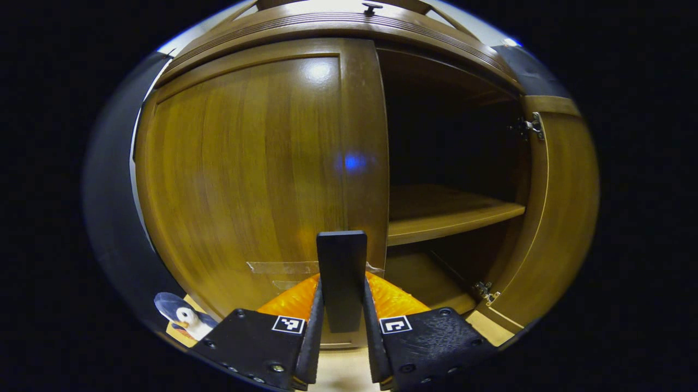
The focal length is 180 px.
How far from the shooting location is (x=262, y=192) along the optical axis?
4.89 inches

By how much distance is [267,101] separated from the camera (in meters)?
0.104

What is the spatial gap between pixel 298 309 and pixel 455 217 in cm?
19.3

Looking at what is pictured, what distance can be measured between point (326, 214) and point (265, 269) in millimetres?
90

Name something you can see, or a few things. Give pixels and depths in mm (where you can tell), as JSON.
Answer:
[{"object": "wooden shelf", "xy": [447, 209], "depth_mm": 211}, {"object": "penguin toy", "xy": [182, 318]}, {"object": "black upright handle", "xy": [342, 256], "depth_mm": 106}]

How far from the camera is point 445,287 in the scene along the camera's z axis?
347mm

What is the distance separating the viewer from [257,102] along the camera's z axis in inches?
4.01

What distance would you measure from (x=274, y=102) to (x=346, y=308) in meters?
0.195

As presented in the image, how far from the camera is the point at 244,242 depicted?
0.132 metres

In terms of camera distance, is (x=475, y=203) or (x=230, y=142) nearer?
(x=230, y=142)

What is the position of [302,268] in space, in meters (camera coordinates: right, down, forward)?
(-0.043, 0.077, 0.150)

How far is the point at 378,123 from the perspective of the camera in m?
0.118

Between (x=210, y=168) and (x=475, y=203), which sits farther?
(x=475, y=203)

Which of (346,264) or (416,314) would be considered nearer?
(416,314)

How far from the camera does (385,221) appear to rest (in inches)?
5.34

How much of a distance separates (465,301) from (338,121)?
0.482 meters

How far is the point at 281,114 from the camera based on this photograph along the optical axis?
0.360 feet

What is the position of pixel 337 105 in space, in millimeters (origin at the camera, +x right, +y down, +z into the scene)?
(-8, -80, 116)
